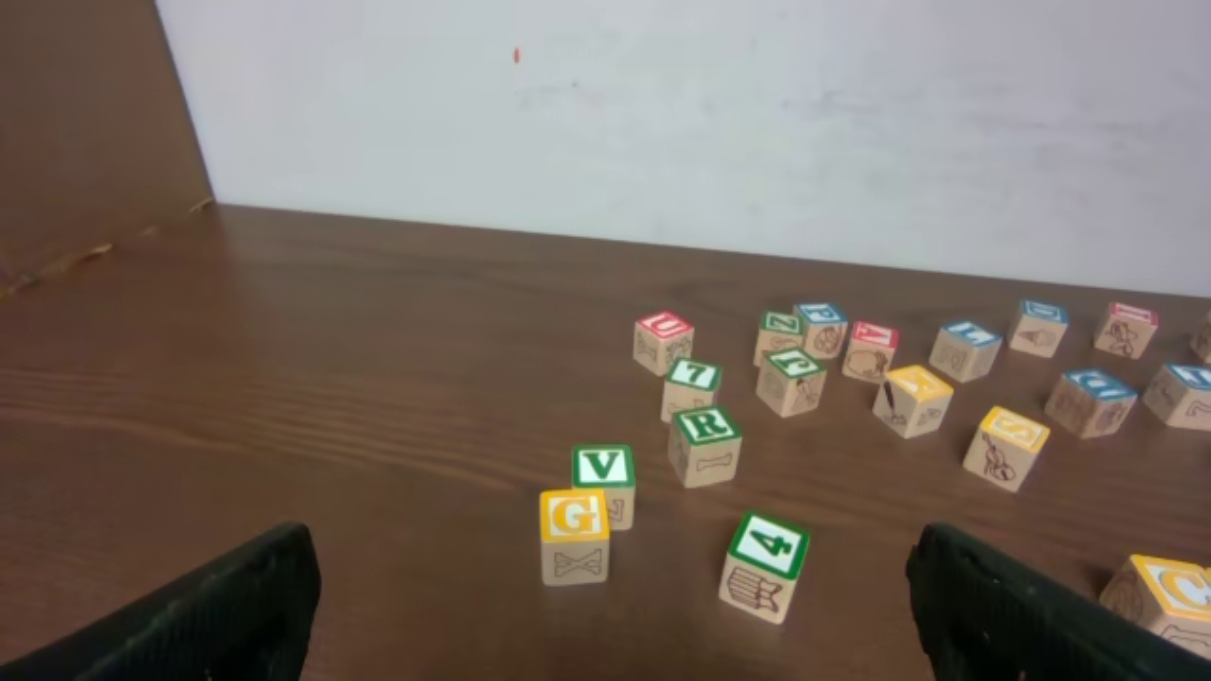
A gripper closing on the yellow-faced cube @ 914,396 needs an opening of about 4 centimeters.
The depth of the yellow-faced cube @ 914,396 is 36 centimeters.
